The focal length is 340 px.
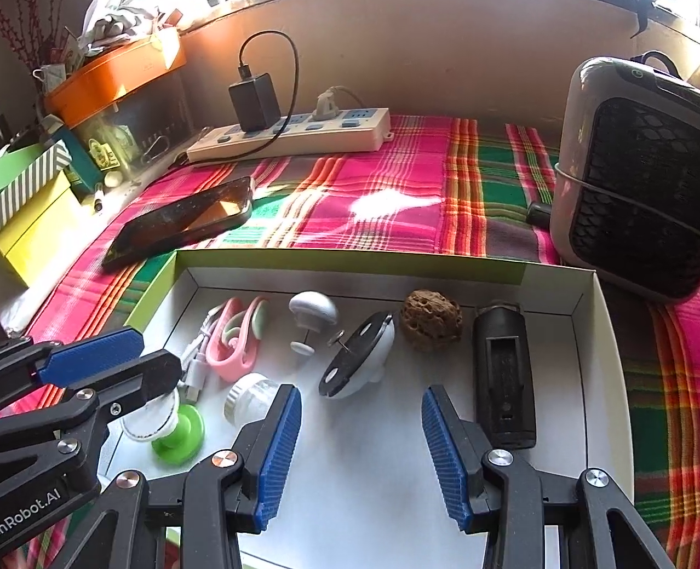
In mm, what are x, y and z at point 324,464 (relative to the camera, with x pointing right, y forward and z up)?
(-11, 129, -76)

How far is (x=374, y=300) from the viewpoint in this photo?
0.595 feet

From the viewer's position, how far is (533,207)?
0.217 m

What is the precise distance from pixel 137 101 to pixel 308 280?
1.558ft

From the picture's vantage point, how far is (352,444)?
0.133 m

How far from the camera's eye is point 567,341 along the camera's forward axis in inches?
5.71

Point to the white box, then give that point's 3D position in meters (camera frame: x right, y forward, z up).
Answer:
[602, 358], at (0.109, 0.113, -0.030)

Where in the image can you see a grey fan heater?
(652, 177)

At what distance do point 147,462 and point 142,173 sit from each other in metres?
0.473

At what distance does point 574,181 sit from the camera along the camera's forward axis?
14.3 cm

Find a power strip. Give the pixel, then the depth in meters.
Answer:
(296,133), 0.335 meters

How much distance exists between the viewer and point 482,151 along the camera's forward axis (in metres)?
0.302

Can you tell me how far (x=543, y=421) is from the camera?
0.401 ft

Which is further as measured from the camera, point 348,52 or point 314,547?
point 348,52

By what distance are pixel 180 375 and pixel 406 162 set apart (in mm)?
261

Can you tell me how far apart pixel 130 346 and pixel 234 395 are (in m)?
0.066

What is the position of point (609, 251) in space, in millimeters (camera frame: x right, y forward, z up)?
(144, 147, 21)

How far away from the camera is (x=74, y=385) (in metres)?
0.088

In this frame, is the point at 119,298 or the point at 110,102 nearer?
the point at 119,298

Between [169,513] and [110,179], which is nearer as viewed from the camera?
[169,513]
